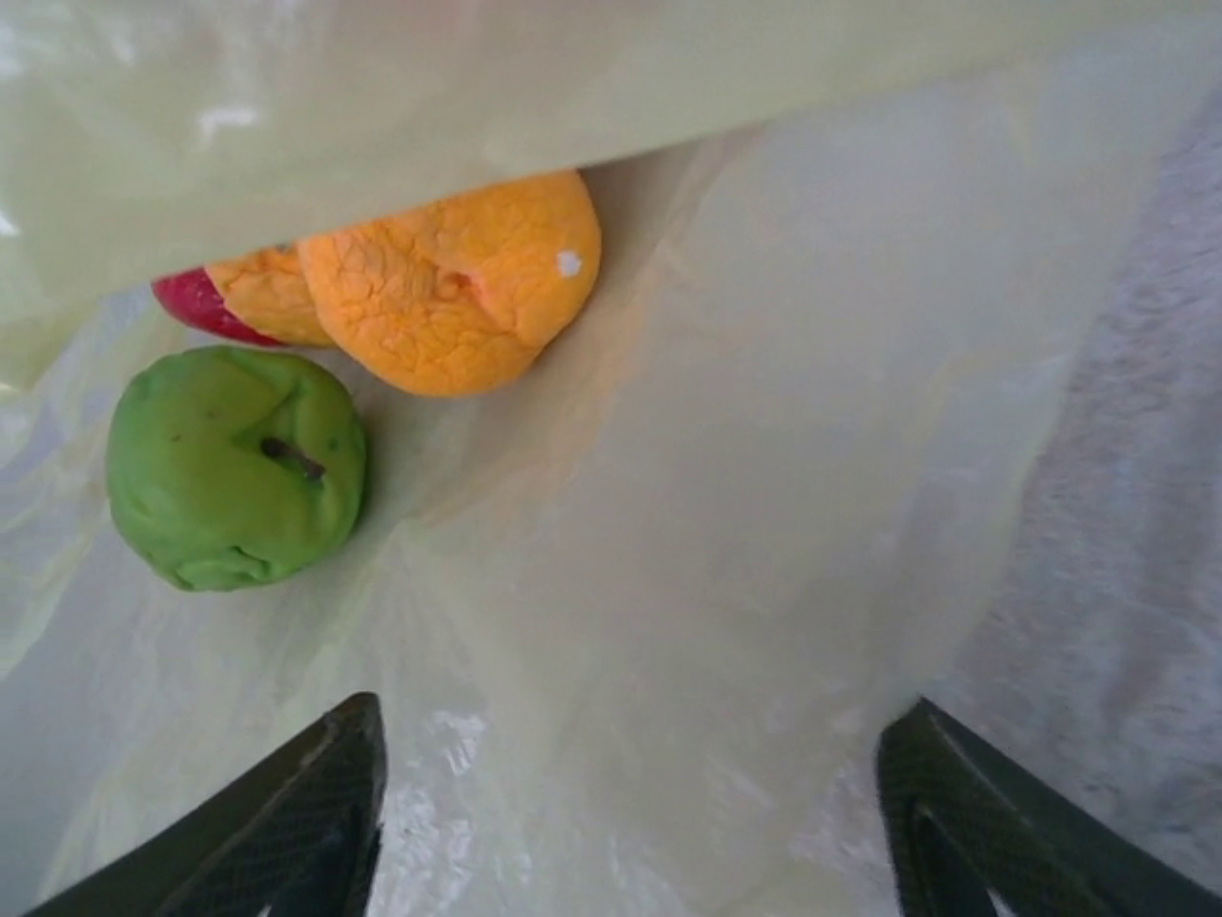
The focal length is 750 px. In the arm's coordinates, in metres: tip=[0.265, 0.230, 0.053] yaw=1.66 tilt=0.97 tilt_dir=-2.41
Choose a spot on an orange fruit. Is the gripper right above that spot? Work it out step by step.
Orange fruit: at (449, 279)
Going straight down, the gripper lands at: (805, 713)
Error right in the image: about -0.057 m
Error up in the image: about 0.087 m
Image right, in the arm's axes = (cos(yaw), sin(yaw)) = (cos(1.66), sin(1.66)) = (-0.089, 0.996)
Image up, in the arm's axes = (-sin(yaw), cos(yaw)) = (-0.996, -0.089)
Move = error right * image right + error up * image up = -0.057 * (-0.089, 0.996) + 0.087 * (-0.996, -0.089) = (-0.082, -0.065) m
Goal = tip + move = (0.265, 0.230) + (-0.082, -0.065) = (0.183, 0.165) m
Length of the move = sqrt((-0.082)^2 + (-0.065)^2) = 0.105 m
Lined up (within 0.02 m)? 0.105 >= 0.02, so no
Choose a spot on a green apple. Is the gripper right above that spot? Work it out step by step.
Green apple: at (233, 465)
Going straight down, the gripper lands at: (805, 713)
Error right in the image: about -0.133 m
Error up in the image: about 0.058 m
Image right, in the arm's axes = (cos(yaw), sin(yaw)) = (cos(1.66), sin(1.66)) = (-0.089, 0.996)
Image up, in the arm's axes = (-sin(yaw), cos(yaw)) = (-0.996, -0.089)
Move = error right * image right + error up * image up = -0.133 * (-0.089, 0.996) + 0.058 * (-0.996, -0.089) = (-0.046, -0.138) m
Goal = tip + move = (0.265, 0.230) + (-0.046, -0.138) = (0.219, 0.092) m
Length of the move = sqrt((-0.046)^2 + (-0.138)^2) = 0.145 m
Lined up (within 0.02 m)? 0.145 >= 0.02, so no
